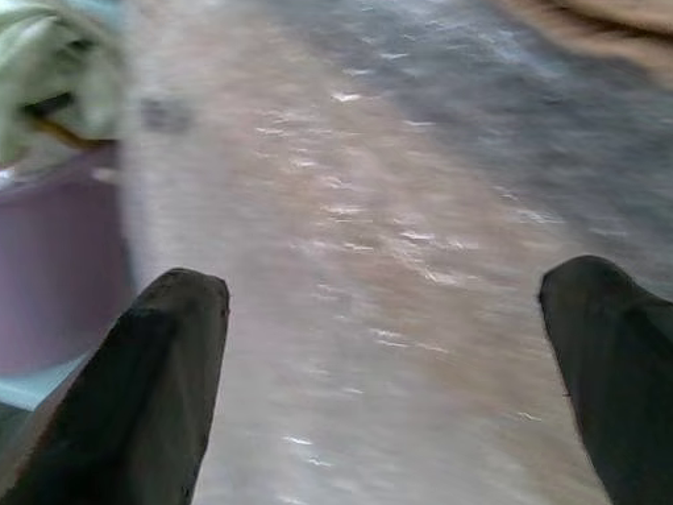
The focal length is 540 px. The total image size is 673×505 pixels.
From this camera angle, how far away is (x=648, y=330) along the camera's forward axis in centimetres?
7.1

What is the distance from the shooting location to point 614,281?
8.5 cm

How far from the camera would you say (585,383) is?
0.277ft

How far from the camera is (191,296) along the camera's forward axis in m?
0.09

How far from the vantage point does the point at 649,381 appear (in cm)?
6.8

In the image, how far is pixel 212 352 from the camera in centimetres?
10.0

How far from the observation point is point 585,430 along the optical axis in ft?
0.28

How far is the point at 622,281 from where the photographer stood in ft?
0.28

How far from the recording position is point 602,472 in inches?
3.15
